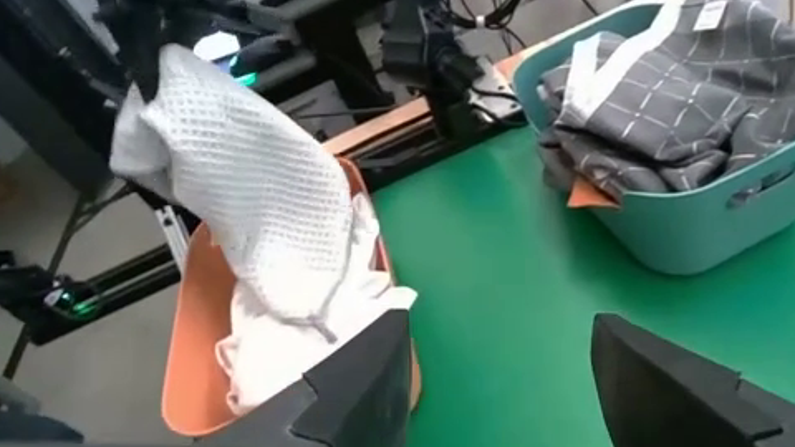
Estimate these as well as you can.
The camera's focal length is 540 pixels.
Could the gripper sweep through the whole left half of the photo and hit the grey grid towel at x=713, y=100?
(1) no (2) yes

1

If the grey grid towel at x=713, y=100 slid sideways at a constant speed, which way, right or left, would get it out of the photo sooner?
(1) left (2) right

2

